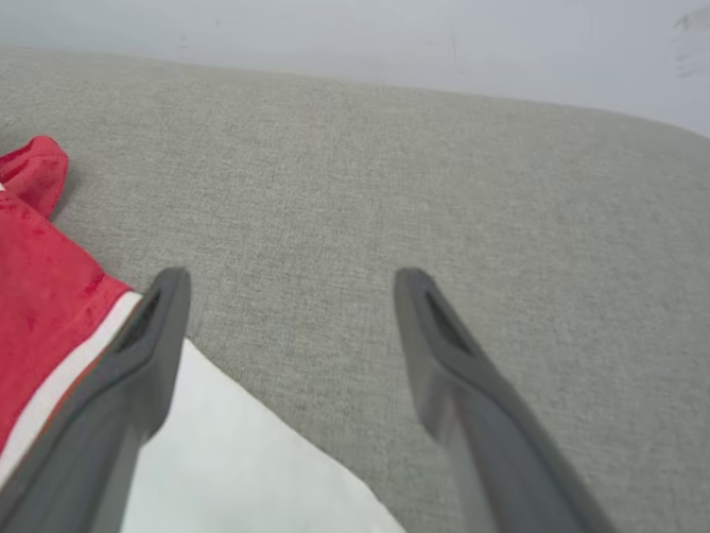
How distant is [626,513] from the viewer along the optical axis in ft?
0.611

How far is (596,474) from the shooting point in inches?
7.64

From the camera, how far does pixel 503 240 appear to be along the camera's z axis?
0.267 m

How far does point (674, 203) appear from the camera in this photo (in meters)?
0.316

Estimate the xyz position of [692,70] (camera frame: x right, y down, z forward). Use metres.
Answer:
(0.313, -0.183, 0.512)

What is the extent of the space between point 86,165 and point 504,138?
0.250m

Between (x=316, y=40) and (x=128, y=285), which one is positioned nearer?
(x=128, y=285)

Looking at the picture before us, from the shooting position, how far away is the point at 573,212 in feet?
0.956

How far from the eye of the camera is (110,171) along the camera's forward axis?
258mm

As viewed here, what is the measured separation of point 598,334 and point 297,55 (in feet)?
1.342

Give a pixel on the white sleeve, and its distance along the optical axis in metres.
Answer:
(247, 513), 0.162 metres

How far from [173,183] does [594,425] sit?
21.7 cm

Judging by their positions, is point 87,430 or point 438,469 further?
point 438,469

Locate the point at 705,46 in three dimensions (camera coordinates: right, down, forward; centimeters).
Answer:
(31.5, -19.9, 49.5)

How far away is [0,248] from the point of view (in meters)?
0.189

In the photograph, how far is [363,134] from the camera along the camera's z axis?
0.318 meters

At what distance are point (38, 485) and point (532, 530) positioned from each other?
0.062 metres

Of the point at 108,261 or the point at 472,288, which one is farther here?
the point at 472,288
